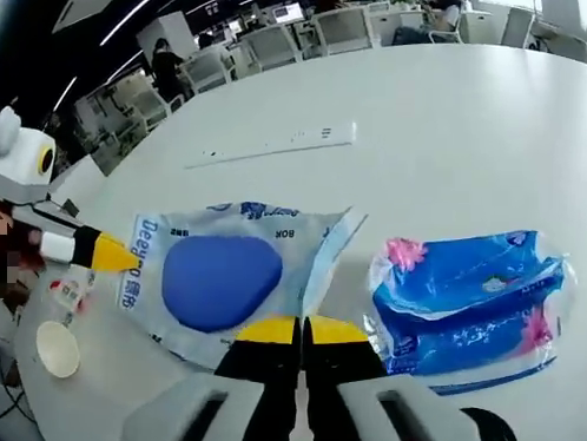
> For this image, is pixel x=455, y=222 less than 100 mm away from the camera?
No.
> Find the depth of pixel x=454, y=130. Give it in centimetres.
24.8 cm, roughly.
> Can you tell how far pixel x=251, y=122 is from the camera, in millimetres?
Estimated at 450 mm.
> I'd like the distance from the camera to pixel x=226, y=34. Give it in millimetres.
Looks like 2669 mm.
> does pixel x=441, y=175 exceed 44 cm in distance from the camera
No.
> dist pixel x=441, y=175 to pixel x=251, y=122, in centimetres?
approx 36.2 cm
